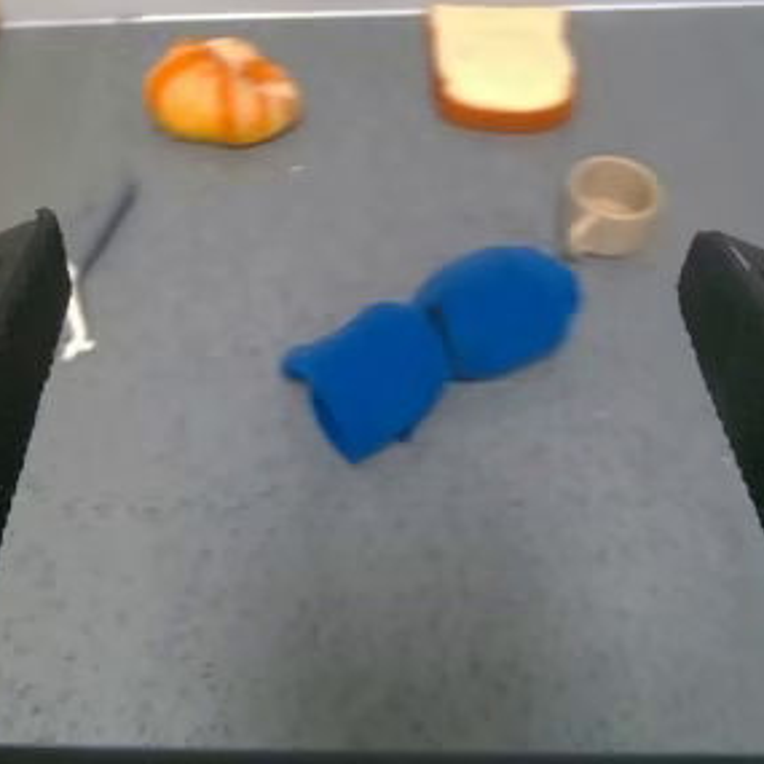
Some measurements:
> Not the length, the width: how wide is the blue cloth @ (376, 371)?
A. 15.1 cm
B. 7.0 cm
B
